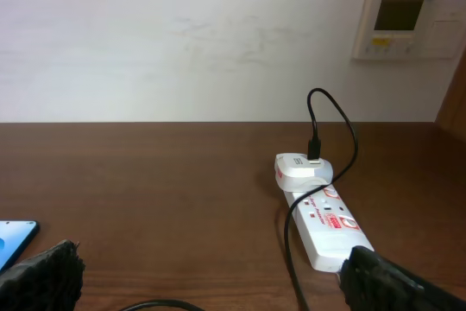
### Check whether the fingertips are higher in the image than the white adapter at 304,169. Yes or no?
no

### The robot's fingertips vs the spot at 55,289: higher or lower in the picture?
higher

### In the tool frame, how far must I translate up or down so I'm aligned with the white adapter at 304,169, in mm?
95mm down

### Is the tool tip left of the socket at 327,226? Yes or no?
yes

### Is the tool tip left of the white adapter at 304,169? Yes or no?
yes

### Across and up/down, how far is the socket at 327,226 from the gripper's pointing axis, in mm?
124mm right and 131mm down

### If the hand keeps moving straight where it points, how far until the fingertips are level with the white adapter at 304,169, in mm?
about 246mm

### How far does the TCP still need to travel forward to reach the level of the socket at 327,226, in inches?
about 7.0in

